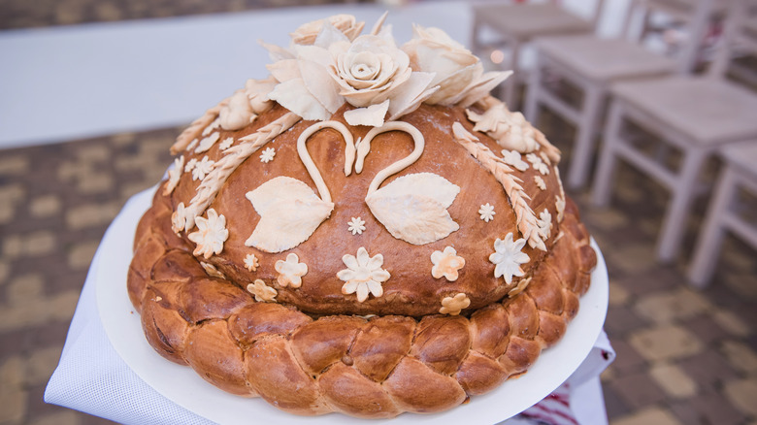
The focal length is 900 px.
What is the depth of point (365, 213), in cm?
126.4
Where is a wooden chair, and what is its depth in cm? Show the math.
Position in the image: (590, 80)
Endpoints: (567, 184), (617, 39)
Size in the image = sqrt((617 - 567)^2 + (184 - 39)^2) = 153 px
Actual size ≈ 48.0 cm
Depth = focal length * actual size / size in the image = 900 * 48.0 / 153 = 282.4 cm
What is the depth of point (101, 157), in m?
3.113
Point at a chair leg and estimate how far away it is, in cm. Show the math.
Position in the image: (711, 232)
Endpoints: (696, 286), (730, 168)
Size in the image = sqrt((730 - 696)^2 + (286 - 168)^2) = 123 px
Actual size ≈ 32.2 cm
Depth = focal length * actual size / size in the image = 900 * 32.2 / 123 = 235.6 cm
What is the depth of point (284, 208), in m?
1.260
